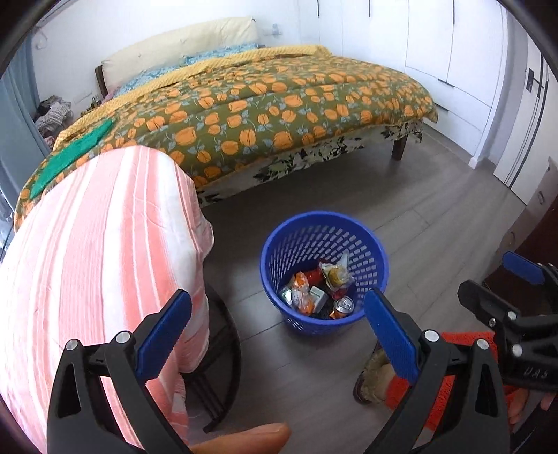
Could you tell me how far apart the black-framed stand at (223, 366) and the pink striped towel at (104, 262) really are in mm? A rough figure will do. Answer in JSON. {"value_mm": 486}
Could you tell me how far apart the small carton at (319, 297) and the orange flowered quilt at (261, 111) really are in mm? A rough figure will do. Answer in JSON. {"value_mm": 498}
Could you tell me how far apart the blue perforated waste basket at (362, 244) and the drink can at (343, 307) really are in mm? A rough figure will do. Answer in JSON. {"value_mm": 179}
